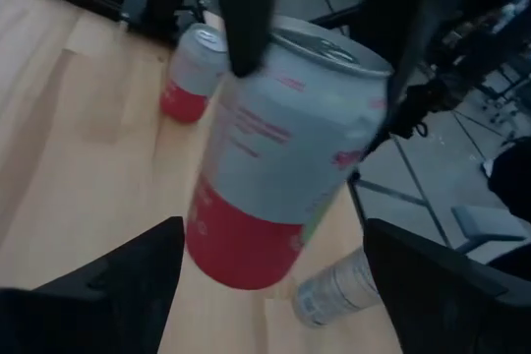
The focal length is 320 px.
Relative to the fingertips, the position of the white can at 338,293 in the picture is lower.
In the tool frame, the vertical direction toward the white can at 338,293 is down.
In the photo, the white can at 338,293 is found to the right of the gripper.
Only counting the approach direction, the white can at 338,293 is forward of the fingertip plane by 6.3 in.
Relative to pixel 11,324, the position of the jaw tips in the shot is higher.
